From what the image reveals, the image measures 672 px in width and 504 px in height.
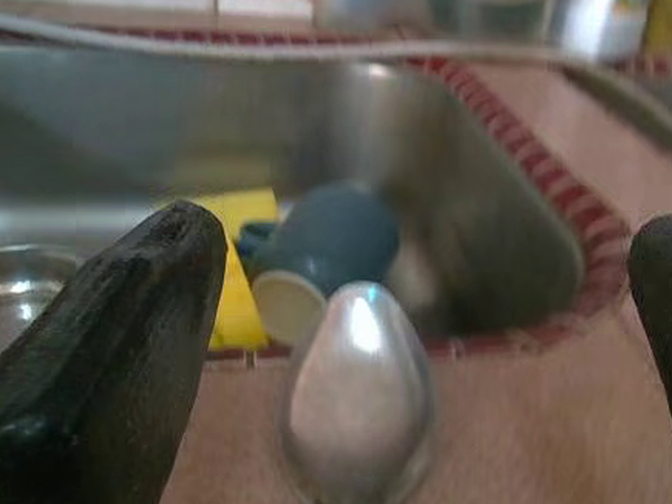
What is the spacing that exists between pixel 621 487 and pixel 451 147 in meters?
0.288

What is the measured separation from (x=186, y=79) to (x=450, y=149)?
194mm

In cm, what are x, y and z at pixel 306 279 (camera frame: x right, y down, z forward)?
(-1.7, 1.5, 36.7)

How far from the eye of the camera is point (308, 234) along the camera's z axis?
389 mm

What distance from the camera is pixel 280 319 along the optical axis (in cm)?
37.1

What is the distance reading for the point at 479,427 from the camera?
0.156m

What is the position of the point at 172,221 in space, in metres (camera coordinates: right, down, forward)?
(-0.024, -0.005, 0.094)

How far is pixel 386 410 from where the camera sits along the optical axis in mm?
139

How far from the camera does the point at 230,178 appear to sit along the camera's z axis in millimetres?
487

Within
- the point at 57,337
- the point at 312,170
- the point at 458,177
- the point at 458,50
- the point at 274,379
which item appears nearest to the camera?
the point at 57,337

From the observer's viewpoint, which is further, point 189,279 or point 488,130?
point 488,130

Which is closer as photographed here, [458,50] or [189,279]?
[189,279]

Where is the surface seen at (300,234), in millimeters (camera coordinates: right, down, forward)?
(-22, -12, 390)

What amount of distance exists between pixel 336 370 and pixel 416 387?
19 mm

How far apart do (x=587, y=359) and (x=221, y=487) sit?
10.7 cm

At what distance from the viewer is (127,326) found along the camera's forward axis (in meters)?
0.068

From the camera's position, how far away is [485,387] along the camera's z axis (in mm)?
168

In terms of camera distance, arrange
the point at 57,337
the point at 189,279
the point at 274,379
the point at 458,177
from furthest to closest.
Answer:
the point at 458,177 > the point at 274,379 > the point at 189,279 > the point at 57,337

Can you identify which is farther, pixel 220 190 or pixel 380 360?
pixel 220 190

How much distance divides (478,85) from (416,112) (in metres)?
0.058

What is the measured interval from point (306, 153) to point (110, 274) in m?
0.416

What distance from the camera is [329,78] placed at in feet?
1.478

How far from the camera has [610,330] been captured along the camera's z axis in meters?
0.190
